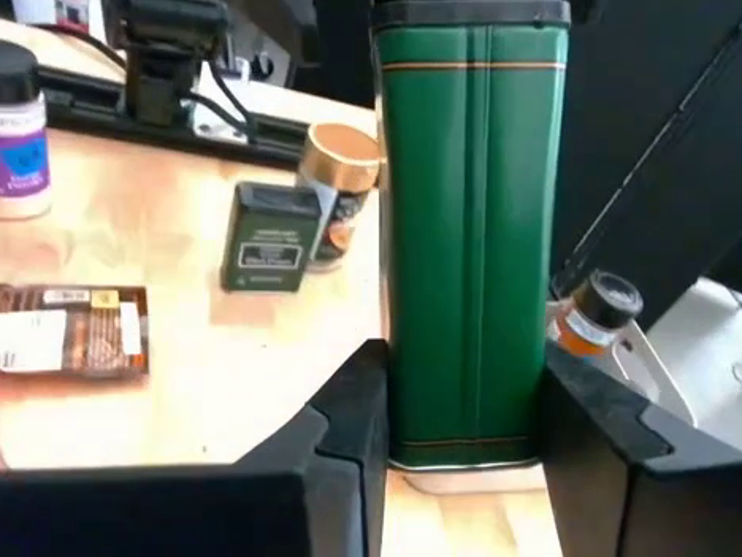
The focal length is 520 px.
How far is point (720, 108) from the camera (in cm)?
127.3
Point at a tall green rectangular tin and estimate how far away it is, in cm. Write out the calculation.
Location: (470, 224)
Opposite edges: (384, 235), (550, 235)
Apparent span = 550 - 384 = 166 px
Actual span ≈ 2.8 cm
Distance = focal length · actual span / apparent span = 520 · 2.8 / 166 = 8.8 cm
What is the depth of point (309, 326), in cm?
38.8
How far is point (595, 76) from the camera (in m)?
1.188
